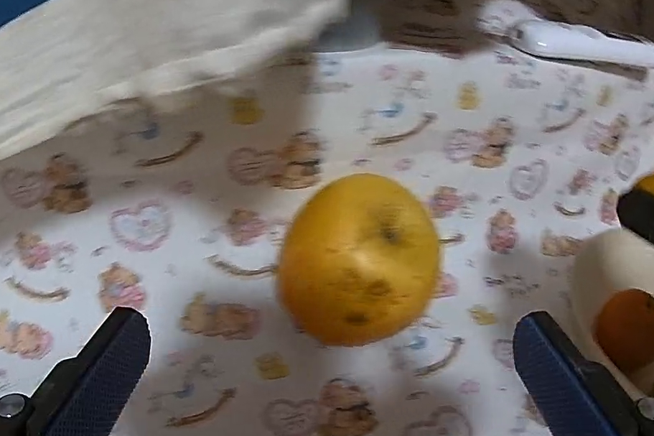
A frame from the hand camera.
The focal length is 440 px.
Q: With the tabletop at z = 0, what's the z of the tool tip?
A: The drop is 4.1 inches.
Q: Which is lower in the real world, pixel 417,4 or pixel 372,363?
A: It's pixel 372,363.
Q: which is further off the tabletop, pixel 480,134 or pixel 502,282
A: It's pixel 480,134.
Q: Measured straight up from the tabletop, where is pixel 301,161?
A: It's 3.4 inches up.
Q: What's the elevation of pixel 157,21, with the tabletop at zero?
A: Its height is 7.2 inches.
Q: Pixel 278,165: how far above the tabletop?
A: It's 3.3 inches up.
